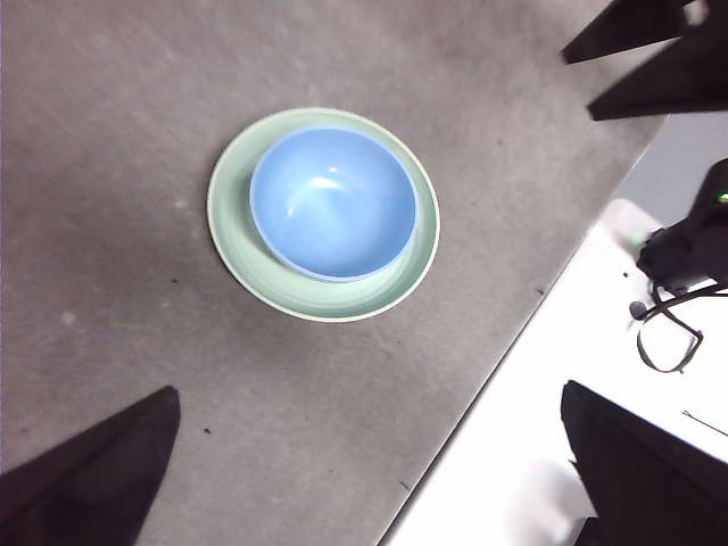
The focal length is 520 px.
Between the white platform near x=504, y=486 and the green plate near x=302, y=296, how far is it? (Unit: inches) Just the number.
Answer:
9.0
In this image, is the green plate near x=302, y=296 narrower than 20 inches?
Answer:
yes
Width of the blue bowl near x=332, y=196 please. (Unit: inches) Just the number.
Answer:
5.4
